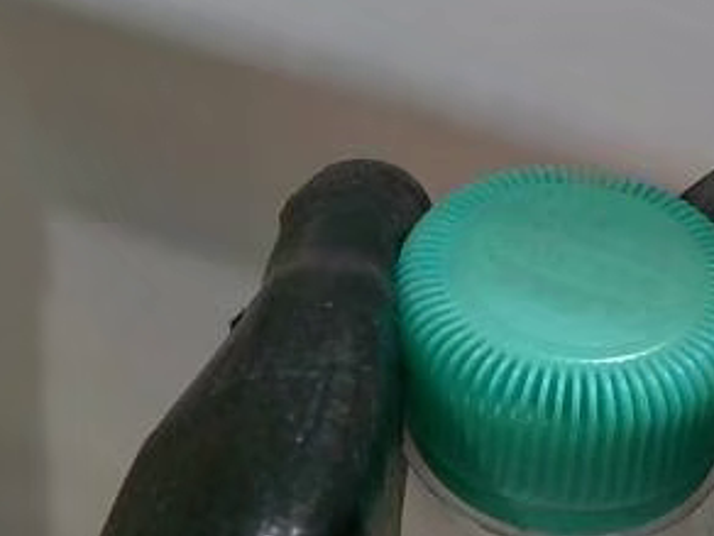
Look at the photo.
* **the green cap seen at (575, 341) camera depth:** 0.073 m
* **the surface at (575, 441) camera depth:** 0.072 m
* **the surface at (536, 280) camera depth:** 0.078 m
